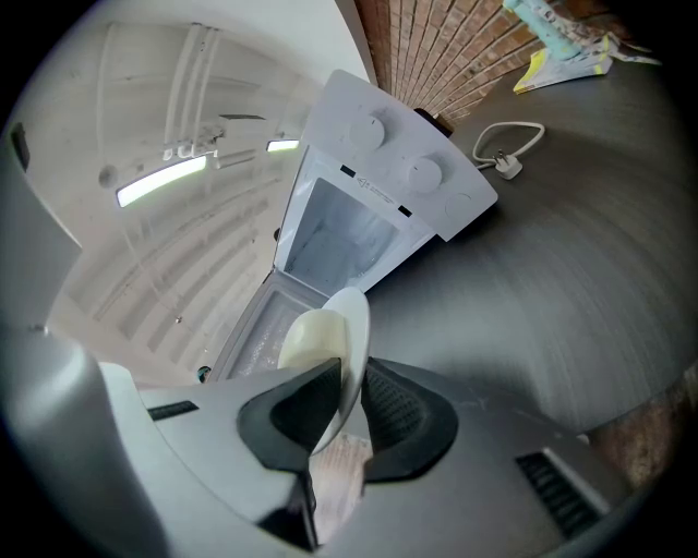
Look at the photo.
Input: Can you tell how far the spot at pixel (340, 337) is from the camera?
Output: The spot at pixel (340, 337) appears at a camera distance of 11.6 cm.
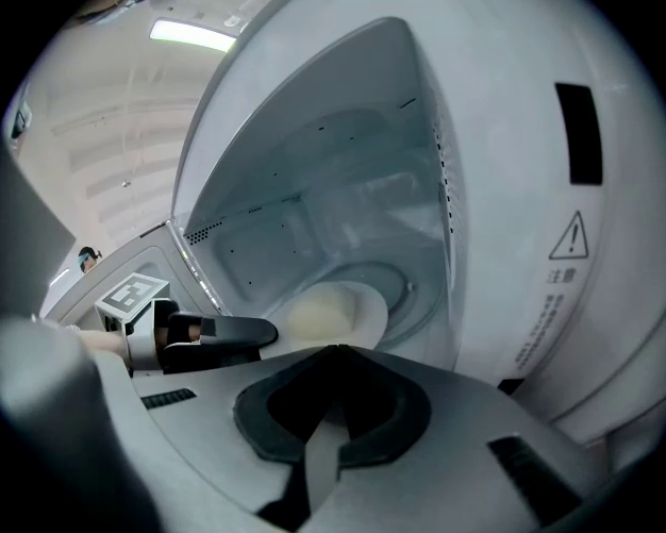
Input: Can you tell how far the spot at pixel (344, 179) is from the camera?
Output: The spot at pixel (344, 179) appears at a camera distance of 29.5 cm.
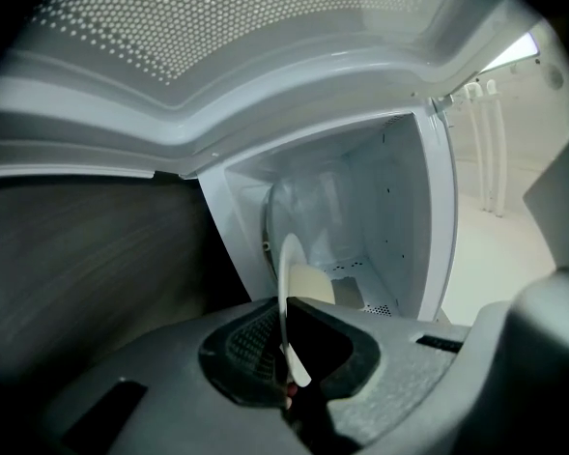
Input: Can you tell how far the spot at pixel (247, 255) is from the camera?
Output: The spot at pixel (247, 255) appears at a camera distance of 14.7 cm.
